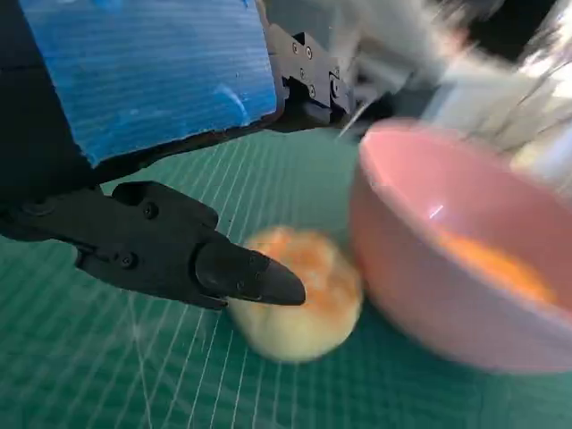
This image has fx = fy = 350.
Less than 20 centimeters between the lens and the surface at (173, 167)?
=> no
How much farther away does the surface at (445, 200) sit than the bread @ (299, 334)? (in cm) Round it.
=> 13
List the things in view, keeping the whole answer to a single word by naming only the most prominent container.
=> Bowl
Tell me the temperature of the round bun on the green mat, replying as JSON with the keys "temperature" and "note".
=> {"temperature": null, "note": "The bun's temperature can't be told from the photo."}
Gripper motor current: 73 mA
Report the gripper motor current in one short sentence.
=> The gripper motor current is 73 mA.
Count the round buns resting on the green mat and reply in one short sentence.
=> There is one round bun on the mat.
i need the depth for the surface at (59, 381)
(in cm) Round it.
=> 15
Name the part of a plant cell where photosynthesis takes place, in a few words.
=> The chloroplast
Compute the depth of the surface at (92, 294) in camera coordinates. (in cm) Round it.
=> 19
